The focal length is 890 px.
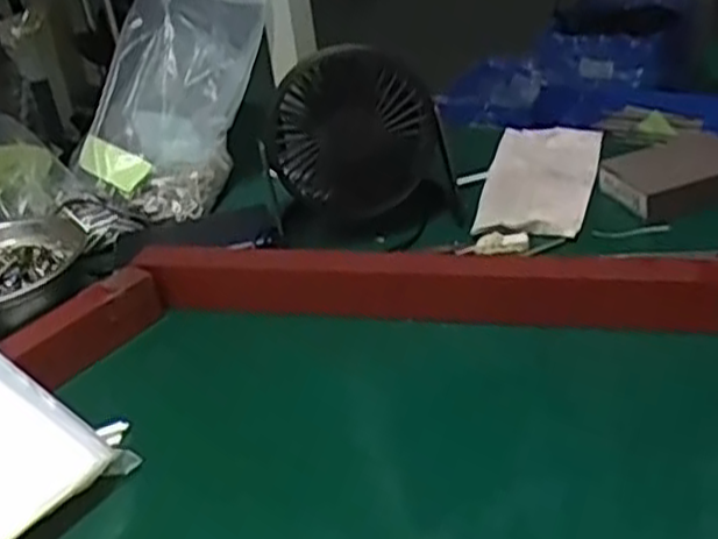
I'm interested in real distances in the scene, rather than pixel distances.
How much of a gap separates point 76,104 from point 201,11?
0.794 ft

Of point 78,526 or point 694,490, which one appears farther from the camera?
point 78,526

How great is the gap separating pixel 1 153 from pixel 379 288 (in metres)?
0.354

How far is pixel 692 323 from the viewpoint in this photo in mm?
527

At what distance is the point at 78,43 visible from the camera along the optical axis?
89.4 cm

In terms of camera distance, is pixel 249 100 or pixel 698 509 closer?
pixel 698 509

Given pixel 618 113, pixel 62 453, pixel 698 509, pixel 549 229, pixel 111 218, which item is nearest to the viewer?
pixel 698 509

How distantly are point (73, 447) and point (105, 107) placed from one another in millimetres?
386

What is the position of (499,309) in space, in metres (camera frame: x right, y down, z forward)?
(0.089, 0.025, 0.560)

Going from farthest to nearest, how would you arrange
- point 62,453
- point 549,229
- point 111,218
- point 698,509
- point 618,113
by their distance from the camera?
point 618,113
point 111,218
point 549,229
point 62,453
point 698,509

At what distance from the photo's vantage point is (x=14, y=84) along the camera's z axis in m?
0.834

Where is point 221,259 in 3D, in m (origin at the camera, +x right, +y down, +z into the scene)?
(-0.097, -0.007, 0.625)

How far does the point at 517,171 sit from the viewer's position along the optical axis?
29.50 inches

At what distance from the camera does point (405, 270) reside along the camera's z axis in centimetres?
57.8

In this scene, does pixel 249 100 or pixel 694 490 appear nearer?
pixel 694 490

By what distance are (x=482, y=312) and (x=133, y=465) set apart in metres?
0.232

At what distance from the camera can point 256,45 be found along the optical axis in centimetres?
75.0

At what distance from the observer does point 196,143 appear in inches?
31.21

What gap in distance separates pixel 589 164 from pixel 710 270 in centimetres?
22.4

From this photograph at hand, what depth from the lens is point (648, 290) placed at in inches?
20.36

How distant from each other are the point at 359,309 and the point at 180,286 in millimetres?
133

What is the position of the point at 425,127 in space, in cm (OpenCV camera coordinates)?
(5.2, -11.1, 69.3)

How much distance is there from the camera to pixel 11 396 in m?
0.496
